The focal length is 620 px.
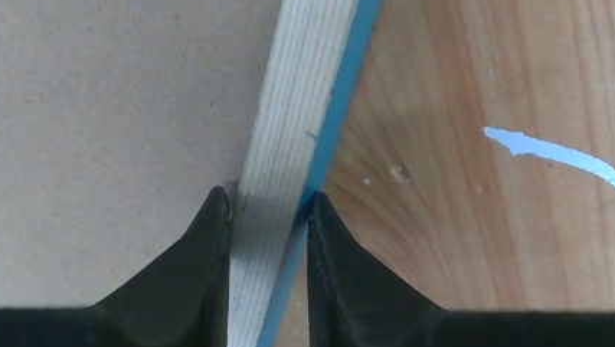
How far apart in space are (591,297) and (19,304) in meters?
0.171

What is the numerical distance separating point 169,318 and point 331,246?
39 millimetres

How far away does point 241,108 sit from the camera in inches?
5.92

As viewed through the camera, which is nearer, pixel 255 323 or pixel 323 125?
pixel 323 125

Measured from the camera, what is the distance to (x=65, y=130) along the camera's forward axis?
17.4 cm

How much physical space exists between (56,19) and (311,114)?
7.8 centimetres

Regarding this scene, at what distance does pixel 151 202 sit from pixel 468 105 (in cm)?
9.0

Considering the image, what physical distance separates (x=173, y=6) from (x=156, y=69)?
18mm

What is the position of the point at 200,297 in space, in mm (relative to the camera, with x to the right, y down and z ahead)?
(-15, 17, 85)

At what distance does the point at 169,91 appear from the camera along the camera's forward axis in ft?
0.513

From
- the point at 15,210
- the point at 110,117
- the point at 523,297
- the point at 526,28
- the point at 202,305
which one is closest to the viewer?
the point at 202,305

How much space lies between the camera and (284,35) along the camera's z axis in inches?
4.89

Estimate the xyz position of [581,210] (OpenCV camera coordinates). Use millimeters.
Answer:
(57, 8, 133)

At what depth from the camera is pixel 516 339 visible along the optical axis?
0.115 ft

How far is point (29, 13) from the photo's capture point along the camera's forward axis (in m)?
0.160

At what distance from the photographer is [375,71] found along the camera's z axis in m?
0.135

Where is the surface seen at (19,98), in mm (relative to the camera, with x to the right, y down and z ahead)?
(-83, -22, 174)

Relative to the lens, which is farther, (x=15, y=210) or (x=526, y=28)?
(x=15, y=210)

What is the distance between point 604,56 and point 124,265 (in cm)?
13.7

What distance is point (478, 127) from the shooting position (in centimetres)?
13.3

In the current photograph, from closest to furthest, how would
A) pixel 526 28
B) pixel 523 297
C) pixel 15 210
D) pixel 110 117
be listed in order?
1. pixel 526 28
2. pixel 523 297
3. pixel 110 117
4. pixel 15 210

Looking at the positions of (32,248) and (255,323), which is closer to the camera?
(255,323)

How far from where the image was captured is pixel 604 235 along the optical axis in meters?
0.134
